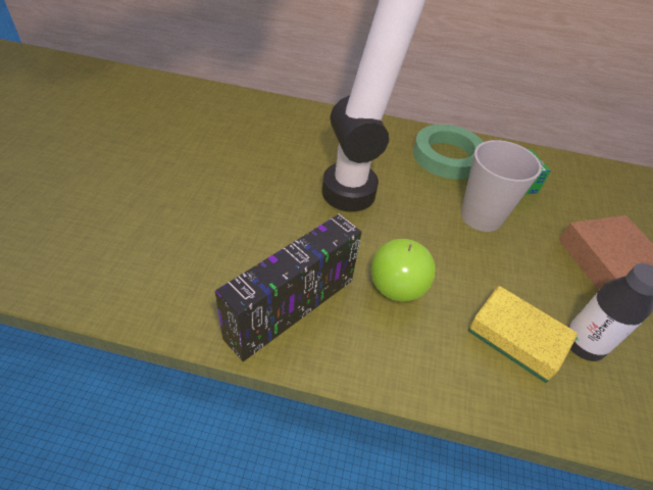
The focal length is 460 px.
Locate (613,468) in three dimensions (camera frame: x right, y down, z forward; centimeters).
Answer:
(27.5, 21.3, 43.9)

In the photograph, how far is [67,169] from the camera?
659 millimetres

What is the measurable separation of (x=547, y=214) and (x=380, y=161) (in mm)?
263

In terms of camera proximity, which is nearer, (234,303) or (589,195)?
(234,303)

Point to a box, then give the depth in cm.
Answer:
[287,286], 45.0 cm

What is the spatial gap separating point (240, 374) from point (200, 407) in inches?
35.76

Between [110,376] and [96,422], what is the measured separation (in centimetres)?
13.2

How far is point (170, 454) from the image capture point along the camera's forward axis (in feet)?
3.91

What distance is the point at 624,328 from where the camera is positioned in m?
0.47

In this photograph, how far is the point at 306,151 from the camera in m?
0.73

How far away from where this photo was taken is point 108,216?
604 millimetres

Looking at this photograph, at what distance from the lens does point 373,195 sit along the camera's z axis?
0.64 metres

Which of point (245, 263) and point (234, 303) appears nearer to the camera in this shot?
point (234, 303)

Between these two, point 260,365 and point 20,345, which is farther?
point 20,345

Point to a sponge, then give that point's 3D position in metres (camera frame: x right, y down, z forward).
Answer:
(522, 334), at (0.213, 0.097, 0.498)

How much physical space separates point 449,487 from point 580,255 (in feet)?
2.79

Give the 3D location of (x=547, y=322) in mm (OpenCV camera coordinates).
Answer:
(247, 86, 512)

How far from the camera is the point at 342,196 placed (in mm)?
625

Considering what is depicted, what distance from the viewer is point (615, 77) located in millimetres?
894
